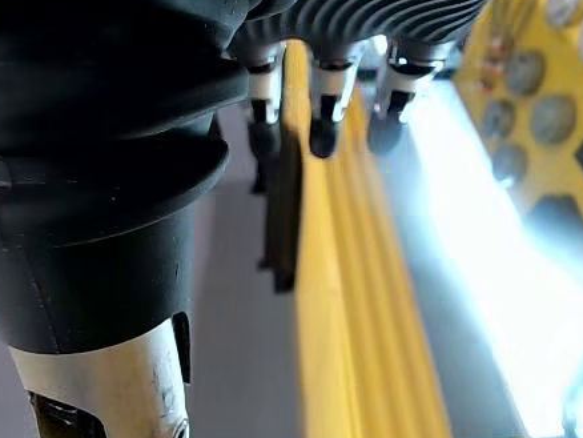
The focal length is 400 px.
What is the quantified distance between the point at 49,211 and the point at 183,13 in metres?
0.032

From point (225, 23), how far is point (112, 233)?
3.7 centimetres

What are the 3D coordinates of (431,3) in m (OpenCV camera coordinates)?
(0.036, -0.055, 0.103)

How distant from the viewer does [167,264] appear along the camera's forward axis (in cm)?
6.9

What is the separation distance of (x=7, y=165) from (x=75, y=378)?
3.9cm

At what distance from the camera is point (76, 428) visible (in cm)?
7.1

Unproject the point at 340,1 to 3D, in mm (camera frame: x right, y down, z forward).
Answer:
(12, -54, 99)

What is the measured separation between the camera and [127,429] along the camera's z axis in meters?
0.074

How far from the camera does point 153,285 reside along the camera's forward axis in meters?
0.067

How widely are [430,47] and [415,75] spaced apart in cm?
2.4

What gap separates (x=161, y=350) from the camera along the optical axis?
0.075 meters

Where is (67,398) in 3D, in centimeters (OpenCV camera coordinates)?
(-4.0, 3.2, 6.9)

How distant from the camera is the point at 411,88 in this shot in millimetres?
160

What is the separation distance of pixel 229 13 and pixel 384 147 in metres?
0.134

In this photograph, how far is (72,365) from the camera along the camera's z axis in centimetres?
6.7

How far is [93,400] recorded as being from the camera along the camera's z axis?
70mm

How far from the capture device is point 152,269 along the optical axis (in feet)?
0.217
